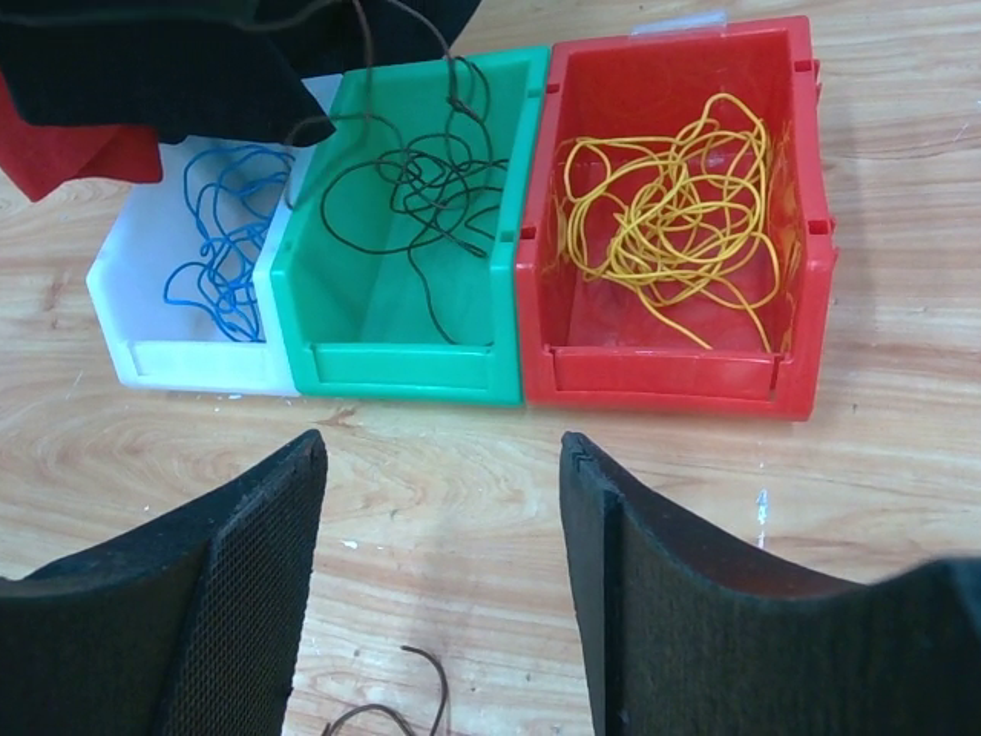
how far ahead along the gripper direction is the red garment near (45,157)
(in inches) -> 8.2 in
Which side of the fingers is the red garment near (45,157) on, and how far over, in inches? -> Left 8.2 in
